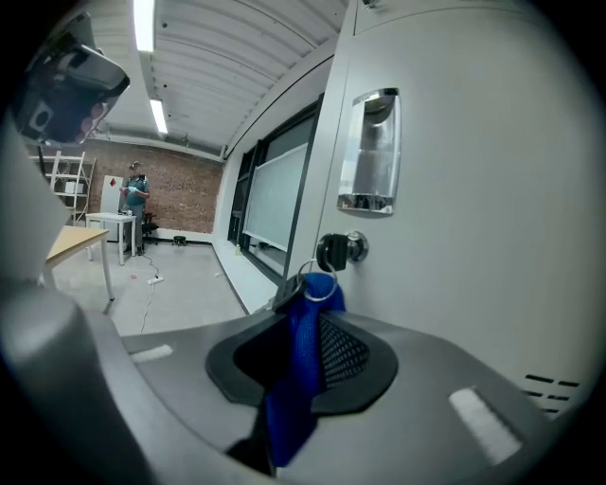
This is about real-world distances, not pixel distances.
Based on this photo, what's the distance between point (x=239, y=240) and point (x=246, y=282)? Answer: 1.04 metres.
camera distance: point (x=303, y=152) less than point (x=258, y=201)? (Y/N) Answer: Y.
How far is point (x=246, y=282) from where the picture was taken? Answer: 1.81 metres.
